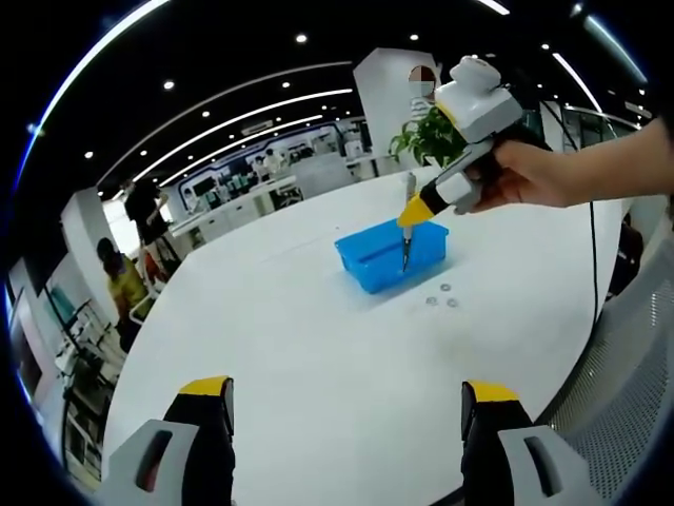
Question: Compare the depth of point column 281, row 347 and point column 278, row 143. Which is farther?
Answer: Point column 278, row 143

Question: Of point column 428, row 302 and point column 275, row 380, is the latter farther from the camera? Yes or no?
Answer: No

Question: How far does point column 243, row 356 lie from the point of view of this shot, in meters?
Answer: 0.283m

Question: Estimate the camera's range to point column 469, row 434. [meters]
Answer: 0.058m

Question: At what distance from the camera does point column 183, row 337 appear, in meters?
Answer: 0.352m

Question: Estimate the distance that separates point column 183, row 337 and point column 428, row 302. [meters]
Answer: 0.464m

